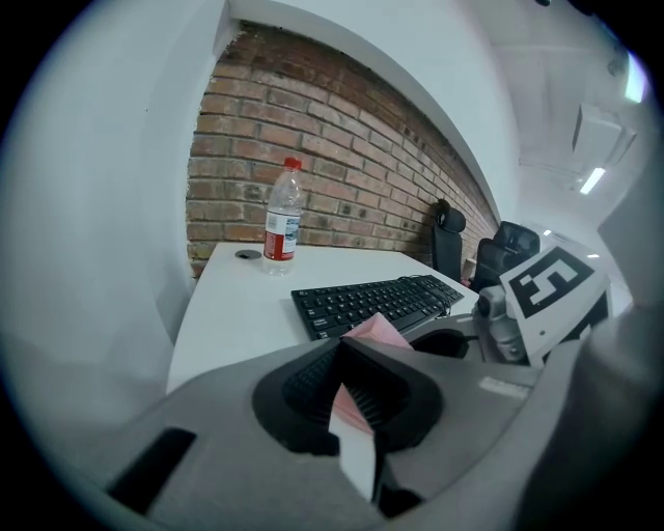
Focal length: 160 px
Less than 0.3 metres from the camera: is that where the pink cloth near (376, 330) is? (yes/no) yes
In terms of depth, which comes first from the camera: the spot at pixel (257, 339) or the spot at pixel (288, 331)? the spot at pixel (257, 339)
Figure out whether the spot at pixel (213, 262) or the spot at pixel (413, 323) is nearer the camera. the spot at pixel (413, 323)
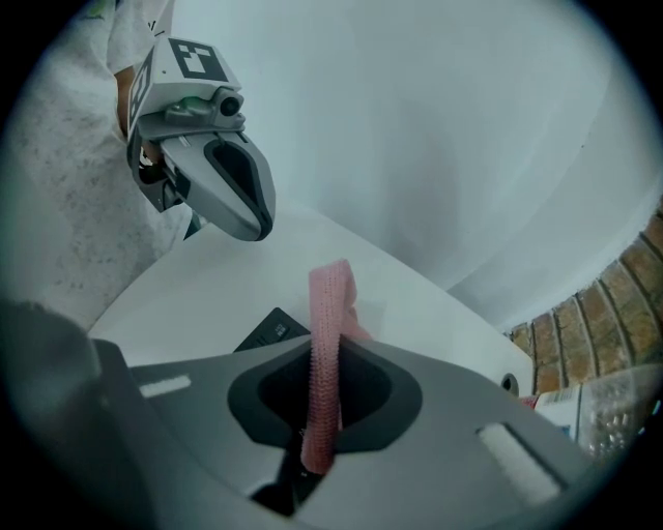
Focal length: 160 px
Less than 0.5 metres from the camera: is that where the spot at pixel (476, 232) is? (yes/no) yes
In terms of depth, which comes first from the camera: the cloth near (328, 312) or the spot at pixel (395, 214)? the cloth near (328, 312)
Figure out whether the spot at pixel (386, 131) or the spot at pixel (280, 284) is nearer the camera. the spot at pixel (280, 284)
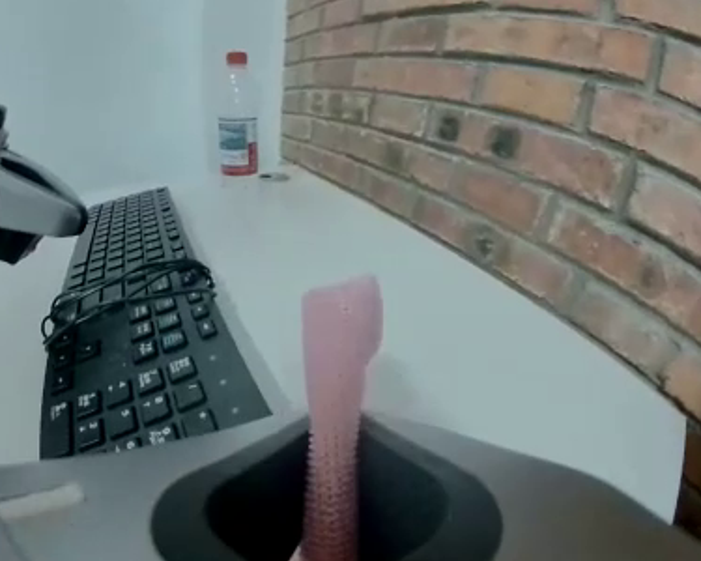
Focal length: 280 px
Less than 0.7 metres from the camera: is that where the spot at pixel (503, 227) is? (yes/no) yes
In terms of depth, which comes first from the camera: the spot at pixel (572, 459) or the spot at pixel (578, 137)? the spot at pixel (572, 459)
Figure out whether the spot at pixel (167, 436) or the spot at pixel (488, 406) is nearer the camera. the spot at pixel (167, 436)
